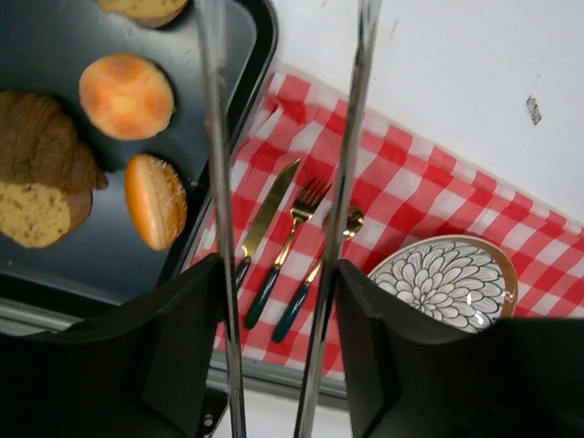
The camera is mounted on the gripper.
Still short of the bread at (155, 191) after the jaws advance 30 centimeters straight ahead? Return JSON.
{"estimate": false}

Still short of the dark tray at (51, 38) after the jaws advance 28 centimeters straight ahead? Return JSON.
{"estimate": false}

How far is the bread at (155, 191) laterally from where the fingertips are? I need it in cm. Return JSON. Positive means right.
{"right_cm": -10.5}

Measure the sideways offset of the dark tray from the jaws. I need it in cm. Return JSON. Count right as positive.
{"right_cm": -18.3}

